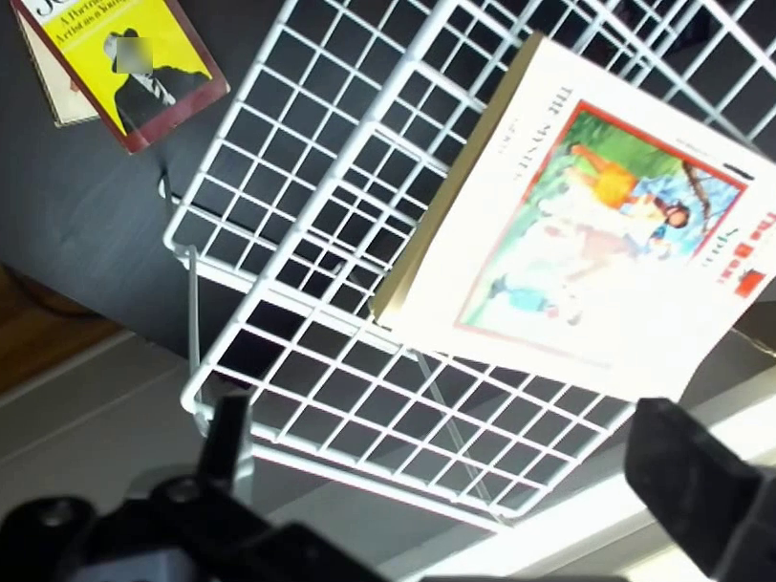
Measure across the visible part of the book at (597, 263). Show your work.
True size ~ 13.4 cm
Endpoints: (534, 373), (684, 115)
Apparent size = sqrt((684 - 534)**2 + (373 - 115)**2) = 298 px
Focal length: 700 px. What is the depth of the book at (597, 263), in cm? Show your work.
Distance from the camera = focal length * true size / apparent size = 700 * 13.4 / 298 = 31.5 cm
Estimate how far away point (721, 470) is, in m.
0.126
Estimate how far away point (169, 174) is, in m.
0.662
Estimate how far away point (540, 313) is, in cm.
33.8
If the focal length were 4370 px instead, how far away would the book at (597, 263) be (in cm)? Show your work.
Distance from the camera = focal length * true size / apparent size = 4370 * 13.4 / 298 = 196.5 cm
